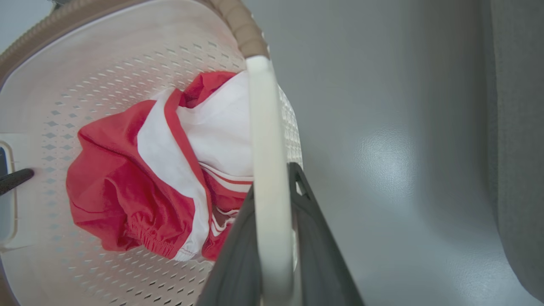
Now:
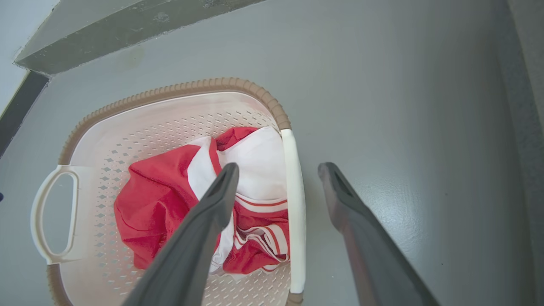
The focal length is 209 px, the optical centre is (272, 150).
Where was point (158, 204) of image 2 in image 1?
[106, 181]
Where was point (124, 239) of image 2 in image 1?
[77, 223]
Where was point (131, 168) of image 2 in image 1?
[80, 133]
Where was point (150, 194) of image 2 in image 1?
[102, 166]
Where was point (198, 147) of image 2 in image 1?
[153, 103]
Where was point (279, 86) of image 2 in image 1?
[268, 18]
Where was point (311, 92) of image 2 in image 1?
[313, 24]
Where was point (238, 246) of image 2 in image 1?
[215, 233]
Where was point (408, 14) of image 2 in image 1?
out of view
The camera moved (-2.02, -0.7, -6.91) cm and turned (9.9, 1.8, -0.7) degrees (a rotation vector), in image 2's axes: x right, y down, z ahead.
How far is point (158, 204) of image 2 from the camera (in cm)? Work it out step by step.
In image 1: (106, 181)
Lens distortion: small
Without the rotation = (106, 181) rotated by (-9.9, -1.8, 0.7) degrees = (87, 218)
Parallax in x = 87 - 158 = -71 px
Pixels from centre = 87 - 272 = -185 px
Depth = (focal length · move right - pixels from centre · move ahead) / parallax = (209 · (-2.02) - (-185) · (-6.91)) / (-71) = (-422.18 - 1278.35) / (-71) = -1700.53 / (-71) = 24.0 cm
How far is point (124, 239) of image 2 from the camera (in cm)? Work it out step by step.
In image 1: (77, 223)
Lens distortion: too large to triangulate
Estimated depth ≈ 24.3 cm
